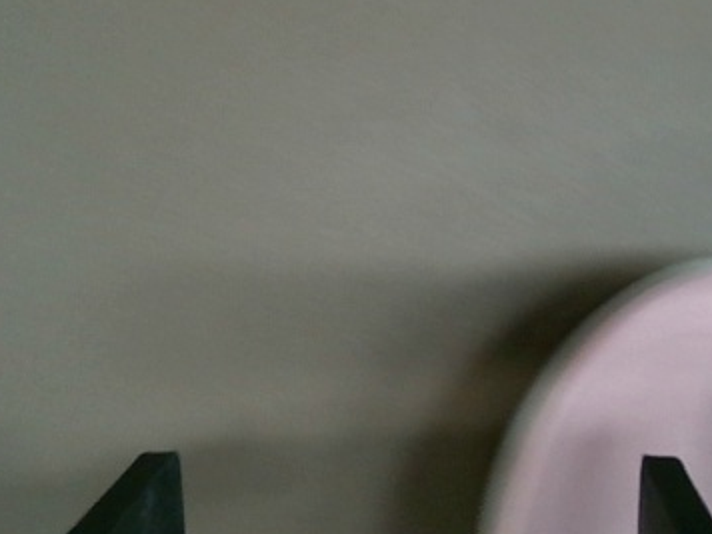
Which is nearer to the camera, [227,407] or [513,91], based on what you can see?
[227,407]

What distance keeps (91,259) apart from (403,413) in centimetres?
10.4

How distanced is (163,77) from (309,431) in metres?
0.114

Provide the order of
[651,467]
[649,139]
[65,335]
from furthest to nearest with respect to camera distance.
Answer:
[649,139] → [65,335] → [651,467]

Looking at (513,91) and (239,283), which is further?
(513,91)

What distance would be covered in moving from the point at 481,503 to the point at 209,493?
8.7cm

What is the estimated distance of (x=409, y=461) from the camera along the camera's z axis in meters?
0.253

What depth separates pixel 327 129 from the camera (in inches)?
9.50

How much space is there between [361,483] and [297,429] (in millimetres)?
28

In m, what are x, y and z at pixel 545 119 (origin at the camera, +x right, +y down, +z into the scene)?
(0.066, -0.052, 0.263)

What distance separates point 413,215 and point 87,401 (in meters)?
0.109

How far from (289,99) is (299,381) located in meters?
0.086

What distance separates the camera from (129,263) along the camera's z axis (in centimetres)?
22.8

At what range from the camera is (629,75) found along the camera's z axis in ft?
0.892

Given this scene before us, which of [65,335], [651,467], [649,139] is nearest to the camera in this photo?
[651,467]

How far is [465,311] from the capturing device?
0.257 m

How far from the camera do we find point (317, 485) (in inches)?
9.70

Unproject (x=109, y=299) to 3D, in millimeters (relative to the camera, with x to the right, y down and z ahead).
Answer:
(-68, 8, 227)

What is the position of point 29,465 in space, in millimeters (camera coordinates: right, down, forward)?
(-86, 52, 224)

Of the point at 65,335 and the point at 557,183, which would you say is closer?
the point at 65,335

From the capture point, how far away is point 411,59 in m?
0.248

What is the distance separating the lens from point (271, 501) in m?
0.243

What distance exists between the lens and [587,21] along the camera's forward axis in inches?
10.46
